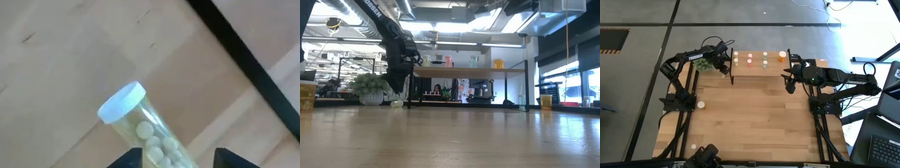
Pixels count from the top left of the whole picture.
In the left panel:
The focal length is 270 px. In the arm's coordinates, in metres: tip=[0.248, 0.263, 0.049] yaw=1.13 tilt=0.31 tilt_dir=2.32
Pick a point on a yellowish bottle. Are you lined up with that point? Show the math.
Yellowish bottle: at (149, 138)
Spot straight below the gripper: (162, 147)
Gap right in the picture ≈ -0.007 m
Gap up in the picture ≈ 0.006 m
Picture right, in the arm's axes = (cos(yaw), sin(yaw)) = (cos(1.13), sin(1.13)) = (0.427, 0.904)
Picture up, in the arm's axes = (-sin(yaw), cos(yaw)) = (-0.904, 0.427)
Move = gap right × picture right + gap up × picture up = -0.007 × (0.427, 0.904) + 0.006 × (-0.904, 0.427) = (-0.008, -0.004) m
Target = tip + move = (0.248, 0.263) + (-0.008, -0.004) = (0.240, 0.259) m
Length of the move = √((-0.008)² + (-0.004)²) = 0.009 m
Lined up (within 0.02 m)? 0.009 < 0.02, so yes
